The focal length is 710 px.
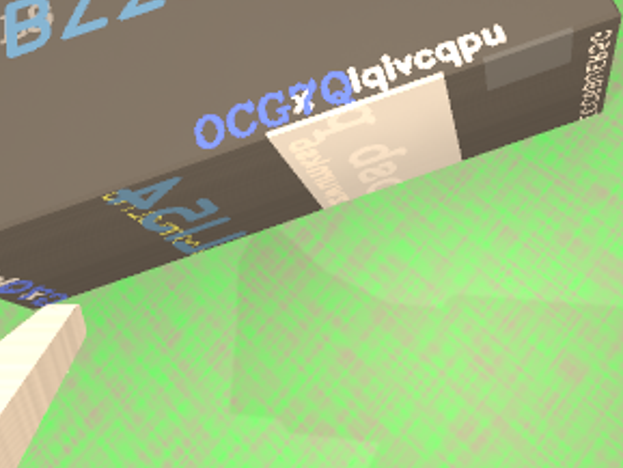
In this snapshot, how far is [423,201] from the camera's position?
17.7 cm

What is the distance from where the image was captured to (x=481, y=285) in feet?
0.548

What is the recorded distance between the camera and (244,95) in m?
0.147

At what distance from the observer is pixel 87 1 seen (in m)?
0.167

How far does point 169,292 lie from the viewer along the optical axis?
0.189 m

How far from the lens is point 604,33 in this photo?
0.135 metres

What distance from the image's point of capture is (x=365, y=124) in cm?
14.8
